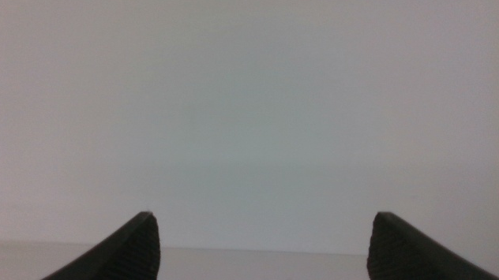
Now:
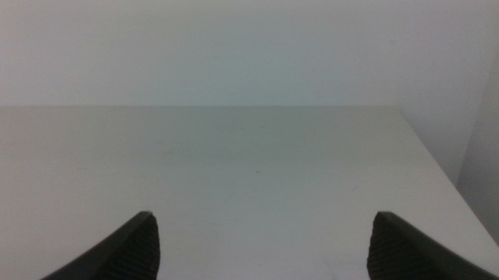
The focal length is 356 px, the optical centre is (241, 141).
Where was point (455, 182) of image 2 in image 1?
out of view
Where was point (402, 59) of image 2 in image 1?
[432, 215]
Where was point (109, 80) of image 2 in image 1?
hidden
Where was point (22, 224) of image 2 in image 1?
out of view
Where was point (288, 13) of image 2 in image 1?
[318, 169]
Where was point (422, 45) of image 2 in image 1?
[451, 203]
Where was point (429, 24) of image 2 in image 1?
[456, 184]
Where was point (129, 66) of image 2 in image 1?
[167, 208]
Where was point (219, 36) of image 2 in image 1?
[252, 185]
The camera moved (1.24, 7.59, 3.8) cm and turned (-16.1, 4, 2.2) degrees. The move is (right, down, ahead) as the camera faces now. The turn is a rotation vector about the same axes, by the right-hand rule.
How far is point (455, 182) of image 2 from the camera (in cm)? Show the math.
Same point in image 1: out of view, so can't triangulate
Depth by eye ≈ 70.3 cm
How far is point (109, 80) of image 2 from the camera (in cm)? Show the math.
Same point in image 1: hidden, so can't triangulate
Depth by eye ≈ 65.6 cm
